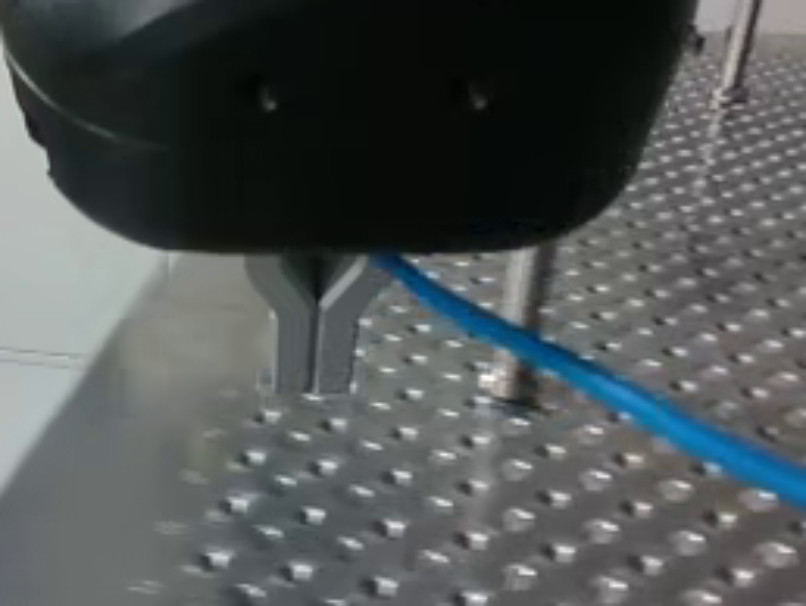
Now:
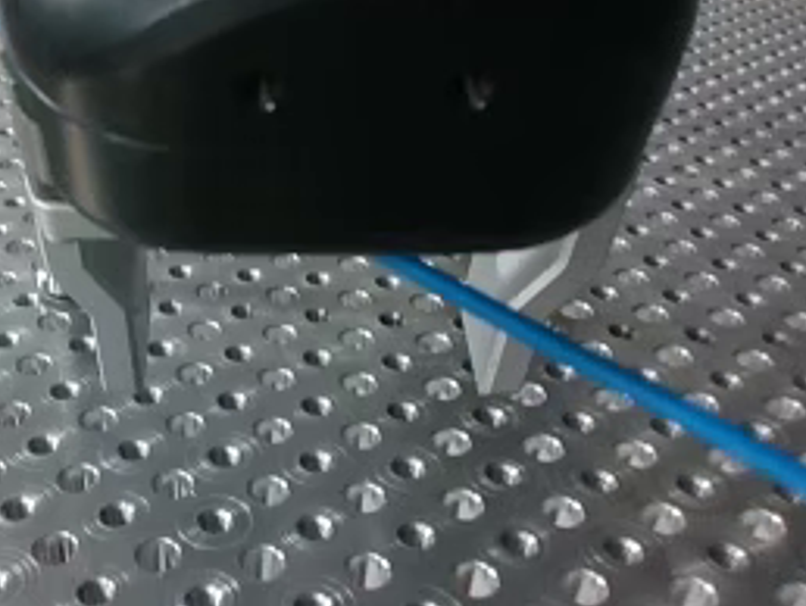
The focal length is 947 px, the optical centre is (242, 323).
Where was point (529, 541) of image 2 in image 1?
out of view
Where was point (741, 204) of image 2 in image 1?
out of view
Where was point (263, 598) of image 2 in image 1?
out of view
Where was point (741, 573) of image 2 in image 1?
out of view
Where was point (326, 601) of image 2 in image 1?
out of view
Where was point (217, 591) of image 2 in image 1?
out of view
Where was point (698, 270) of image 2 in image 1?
out of view
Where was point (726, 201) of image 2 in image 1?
out of view
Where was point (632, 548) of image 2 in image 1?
out of view
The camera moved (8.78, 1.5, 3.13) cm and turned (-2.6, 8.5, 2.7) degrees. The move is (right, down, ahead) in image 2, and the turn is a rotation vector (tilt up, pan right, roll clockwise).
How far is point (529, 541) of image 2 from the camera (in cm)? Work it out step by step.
In image 1: out of view, so can't triangulate
Depth by eye ~ 18.8 cm
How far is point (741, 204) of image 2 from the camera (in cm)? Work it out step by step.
In image 1: out of view, so can't triangulate
Depth by eye ~ 31.9 cm
